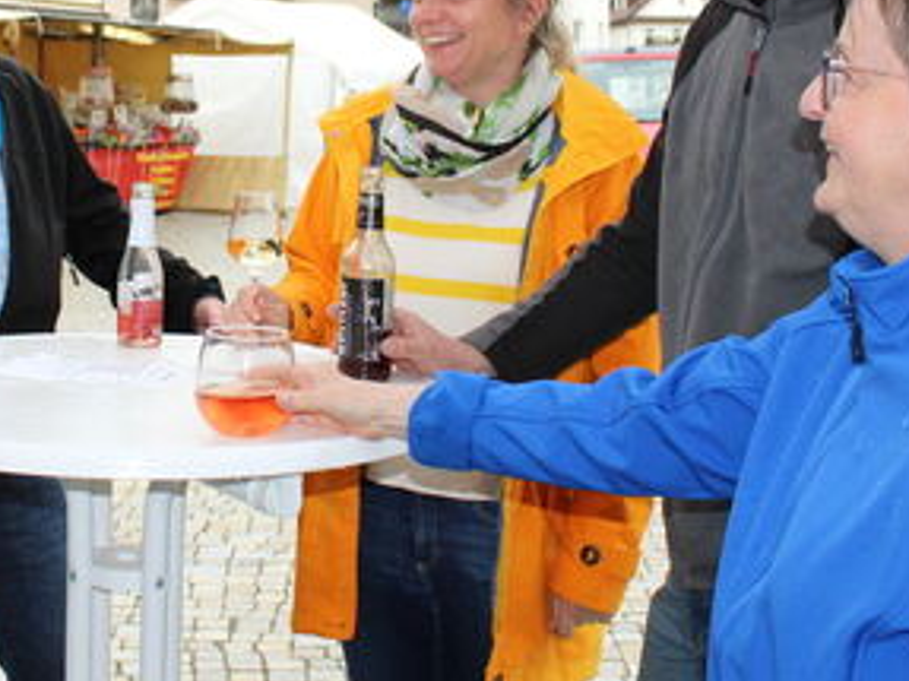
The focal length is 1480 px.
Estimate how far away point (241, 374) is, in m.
2.031
